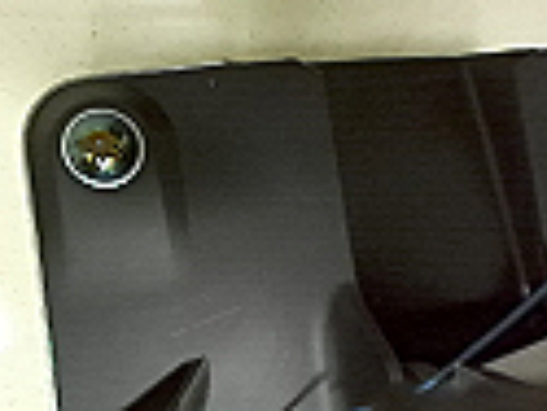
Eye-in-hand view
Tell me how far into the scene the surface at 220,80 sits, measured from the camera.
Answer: 29.7 cm
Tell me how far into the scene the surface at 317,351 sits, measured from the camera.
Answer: 30.0 cm
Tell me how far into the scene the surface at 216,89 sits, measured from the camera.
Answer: 29.6 cm
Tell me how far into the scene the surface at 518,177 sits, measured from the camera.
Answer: 38.2 cm
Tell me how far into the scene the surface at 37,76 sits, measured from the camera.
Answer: 51.3 cm
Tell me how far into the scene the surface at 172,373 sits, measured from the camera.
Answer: 11.1 cm
